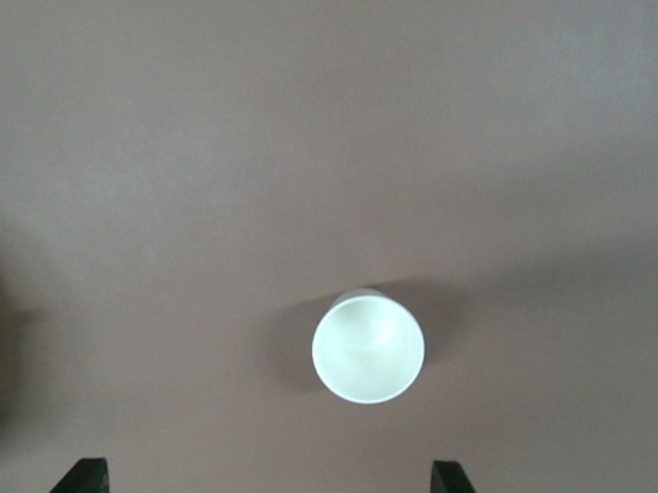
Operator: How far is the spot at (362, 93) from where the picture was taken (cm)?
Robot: 43.7 centimetres
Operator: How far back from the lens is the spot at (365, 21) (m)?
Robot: 0.430 metres
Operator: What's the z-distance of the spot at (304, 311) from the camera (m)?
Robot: 0.458 metres
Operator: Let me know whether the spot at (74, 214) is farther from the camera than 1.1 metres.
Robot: Nope
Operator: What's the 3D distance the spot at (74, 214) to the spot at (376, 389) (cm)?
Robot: 28.5 centimetres
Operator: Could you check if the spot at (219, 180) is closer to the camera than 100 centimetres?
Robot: Yep
